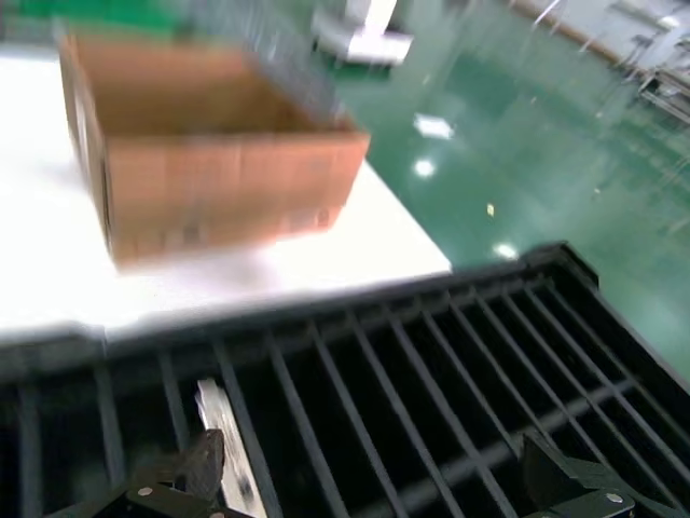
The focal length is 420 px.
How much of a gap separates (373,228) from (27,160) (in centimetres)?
49.8

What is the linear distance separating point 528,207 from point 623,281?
0.654m

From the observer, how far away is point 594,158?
352.0 cm

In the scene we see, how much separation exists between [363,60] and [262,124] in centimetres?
281.4

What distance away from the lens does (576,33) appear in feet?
20.654

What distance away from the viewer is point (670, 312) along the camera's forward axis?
2258 millimetres

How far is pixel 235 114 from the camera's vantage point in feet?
2.247

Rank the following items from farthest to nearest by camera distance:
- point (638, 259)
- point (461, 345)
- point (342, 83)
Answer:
point (342, 83) > point (638, 259) > point (461, 345)

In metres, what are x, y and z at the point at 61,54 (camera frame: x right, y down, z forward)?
(-0.339, -0.246, 0.496)

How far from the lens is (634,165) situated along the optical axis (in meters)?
3.732

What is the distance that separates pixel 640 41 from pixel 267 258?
731.9 cm

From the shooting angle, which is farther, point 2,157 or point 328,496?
point 2,157

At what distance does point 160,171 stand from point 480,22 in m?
6.138

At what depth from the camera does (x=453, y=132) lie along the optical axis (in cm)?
293.0

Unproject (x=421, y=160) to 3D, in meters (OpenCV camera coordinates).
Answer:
(0.438, -0.603, 2.512)

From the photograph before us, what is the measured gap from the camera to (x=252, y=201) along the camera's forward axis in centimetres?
51.7

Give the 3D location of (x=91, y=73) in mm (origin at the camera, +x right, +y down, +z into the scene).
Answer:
(-331, -243, 540)

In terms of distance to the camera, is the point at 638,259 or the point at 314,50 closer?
the point at 638,259

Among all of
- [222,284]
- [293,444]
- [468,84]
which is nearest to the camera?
[293,444]

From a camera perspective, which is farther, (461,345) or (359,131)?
(359,131)

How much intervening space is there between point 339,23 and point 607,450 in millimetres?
3185

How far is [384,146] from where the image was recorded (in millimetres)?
2501

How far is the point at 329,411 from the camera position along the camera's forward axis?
13.36 inches
